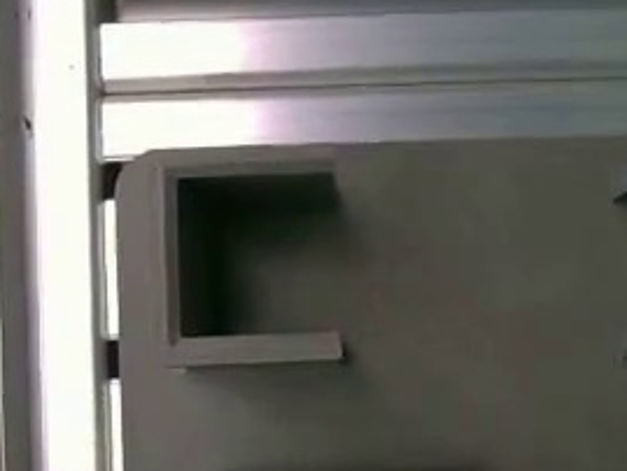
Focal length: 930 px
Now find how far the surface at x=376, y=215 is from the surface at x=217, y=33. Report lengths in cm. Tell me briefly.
My estimate is 5.6 cm.
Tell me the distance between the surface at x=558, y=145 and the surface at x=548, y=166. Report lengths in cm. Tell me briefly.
0.5 cm or so.
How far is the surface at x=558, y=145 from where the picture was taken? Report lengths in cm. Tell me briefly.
20.4 cm, roughly.
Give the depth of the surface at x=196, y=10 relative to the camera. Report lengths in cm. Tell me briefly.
Approximately 21.8 cm.
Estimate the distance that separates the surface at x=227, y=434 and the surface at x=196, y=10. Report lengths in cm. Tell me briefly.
Somewhere around 9.7 cm.
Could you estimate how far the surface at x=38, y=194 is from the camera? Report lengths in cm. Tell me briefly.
It's 21.2 cm away.
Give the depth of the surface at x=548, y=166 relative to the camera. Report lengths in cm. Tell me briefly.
Estimated at 20.3 cm.
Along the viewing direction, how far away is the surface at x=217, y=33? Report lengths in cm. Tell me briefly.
Estimated at 21.6 cm.
